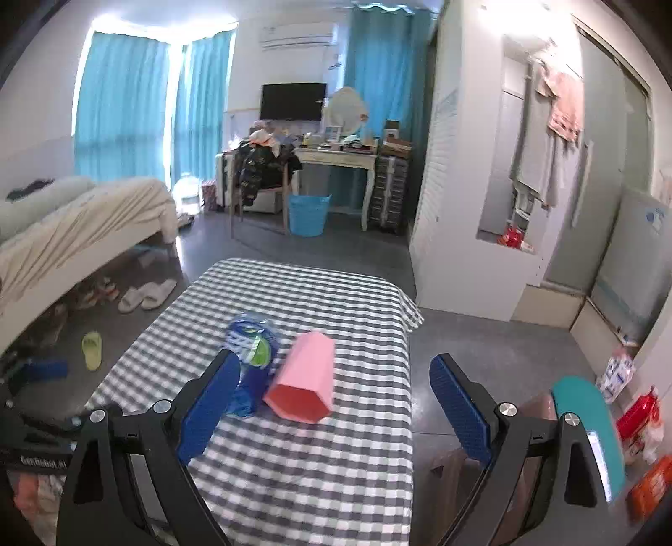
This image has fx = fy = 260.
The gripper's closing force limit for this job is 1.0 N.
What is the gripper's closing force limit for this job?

The closing force limit is 1.0 N.

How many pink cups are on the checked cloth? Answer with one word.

One

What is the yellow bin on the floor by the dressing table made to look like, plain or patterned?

The bin is blue, and plain.

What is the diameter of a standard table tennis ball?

A standard table tennis ball is 40 millimetres in diameter.

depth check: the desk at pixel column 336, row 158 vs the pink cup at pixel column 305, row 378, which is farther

The desk

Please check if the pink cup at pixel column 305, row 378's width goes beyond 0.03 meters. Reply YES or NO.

YES

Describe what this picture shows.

A gripper's two jaws reach over a checked cloth holding a pink cup and a blue package, in a bedroom with a bed, a dressing table and curtains.

